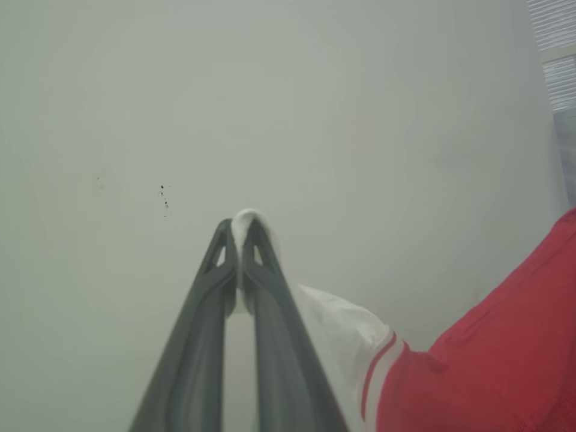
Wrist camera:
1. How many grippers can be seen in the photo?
There is one gripper in the photo.
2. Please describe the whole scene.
A grey gripper reaches up from the bottom of the view, pinching a piece of white cloth-like material. Red material with a white and red striped edge stretches off to the right. Behind it is a plain pale surface with a few small dark specks, and part of what looks like a window blind shows at the upper right.
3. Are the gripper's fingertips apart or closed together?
Closed together on white material
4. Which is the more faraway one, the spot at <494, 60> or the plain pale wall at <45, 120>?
the spot at <494, 60>
